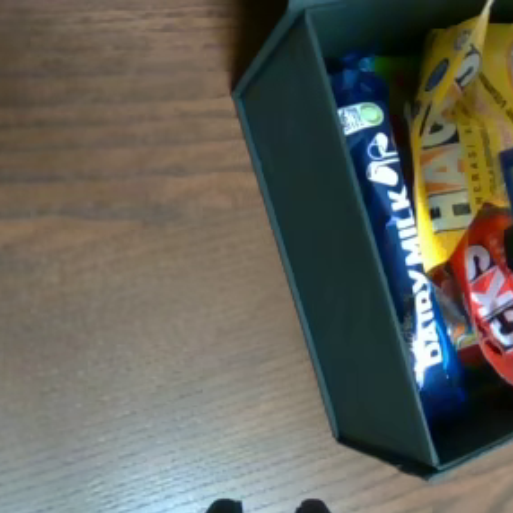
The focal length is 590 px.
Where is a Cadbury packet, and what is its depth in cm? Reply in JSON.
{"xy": [357, 86], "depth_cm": 24.4}
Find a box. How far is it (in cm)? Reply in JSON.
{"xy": [286, 104], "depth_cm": 24.0}
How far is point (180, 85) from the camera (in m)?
0.273
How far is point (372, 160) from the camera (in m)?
0.232
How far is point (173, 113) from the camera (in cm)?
27.1
